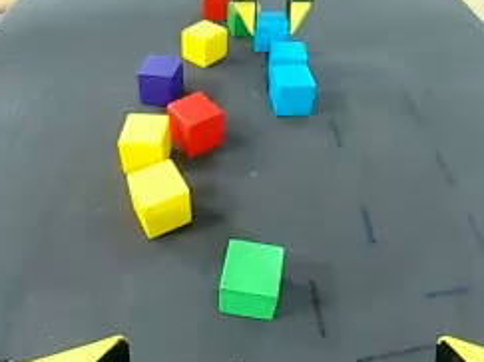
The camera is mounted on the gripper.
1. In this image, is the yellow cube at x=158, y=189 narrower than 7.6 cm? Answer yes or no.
Yes
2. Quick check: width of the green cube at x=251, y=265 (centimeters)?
3.0
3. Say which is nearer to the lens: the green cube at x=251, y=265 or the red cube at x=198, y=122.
green cube
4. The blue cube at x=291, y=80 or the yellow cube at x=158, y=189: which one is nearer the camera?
yellow cube
